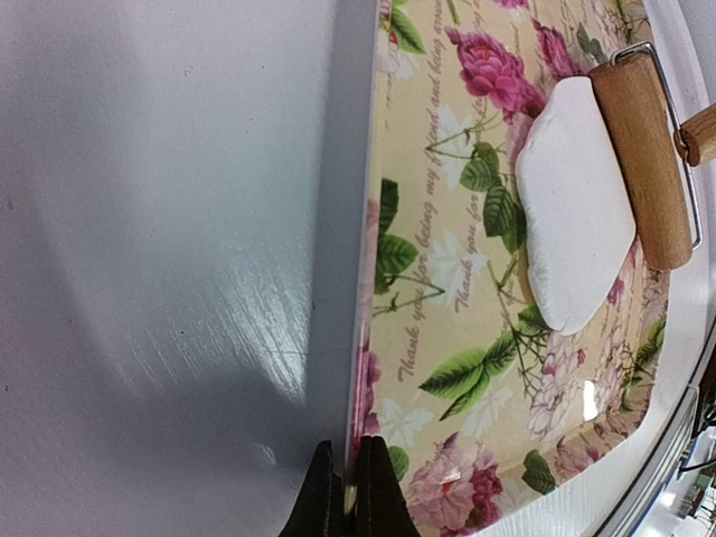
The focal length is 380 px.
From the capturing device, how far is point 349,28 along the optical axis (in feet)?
0.290

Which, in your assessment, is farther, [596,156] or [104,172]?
[596,156]

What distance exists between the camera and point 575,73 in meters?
0.136

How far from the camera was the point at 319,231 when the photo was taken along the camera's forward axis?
0.089 m

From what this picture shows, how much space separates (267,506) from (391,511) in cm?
4.5

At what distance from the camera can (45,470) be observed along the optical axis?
62 mm

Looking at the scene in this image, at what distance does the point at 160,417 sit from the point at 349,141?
80mm

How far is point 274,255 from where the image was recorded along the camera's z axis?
0.280ft

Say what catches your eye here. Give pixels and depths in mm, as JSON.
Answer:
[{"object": "flowered cream rectangular board", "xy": [449, 280], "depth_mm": 105}, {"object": "wooden rolling pin", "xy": [647, 158], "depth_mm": 129}]

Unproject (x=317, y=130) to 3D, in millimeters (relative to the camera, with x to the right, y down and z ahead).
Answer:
(-8, -31, 87)

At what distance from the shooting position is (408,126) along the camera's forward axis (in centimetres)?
9.7

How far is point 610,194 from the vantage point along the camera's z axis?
138 millimetres

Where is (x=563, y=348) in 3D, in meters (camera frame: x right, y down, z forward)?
(0.087, 0.035, 0.136)

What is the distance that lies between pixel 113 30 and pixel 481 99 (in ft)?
0.351

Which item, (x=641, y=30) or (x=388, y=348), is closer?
(x=388, y=348)

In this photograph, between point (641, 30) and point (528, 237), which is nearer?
point (528, 237)

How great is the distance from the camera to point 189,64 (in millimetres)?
74

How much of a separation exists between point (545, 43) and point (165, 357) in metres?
0.173
